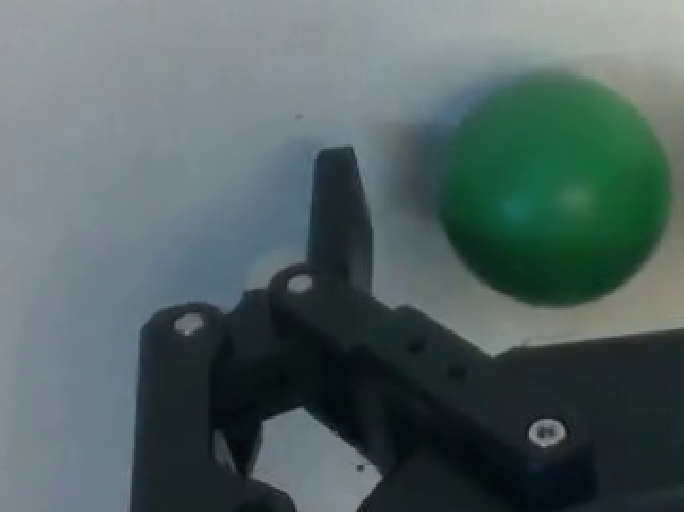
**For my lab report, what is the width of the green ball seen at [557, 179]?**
around 4.1 cm

